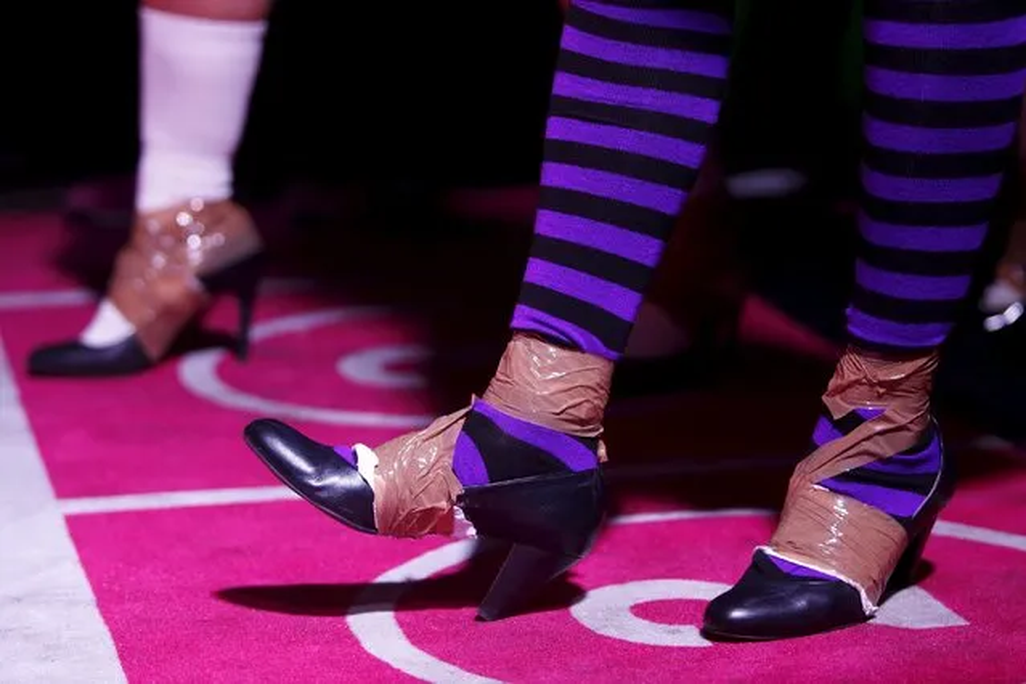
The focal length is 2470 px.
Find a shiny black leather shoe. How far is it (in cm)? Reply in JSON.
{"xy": [492, 509], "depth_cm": 164.6}
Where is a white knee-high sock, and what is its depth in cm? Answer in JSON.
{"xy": [187, 121], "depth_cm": 234.5}
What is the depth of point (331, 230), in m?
3.146
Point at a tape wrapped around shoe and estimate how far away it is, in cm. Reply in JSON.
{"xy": [875, 439], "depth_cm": 168.8}
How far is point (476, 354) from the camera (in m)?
2.437
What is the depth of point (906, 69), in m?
1.621
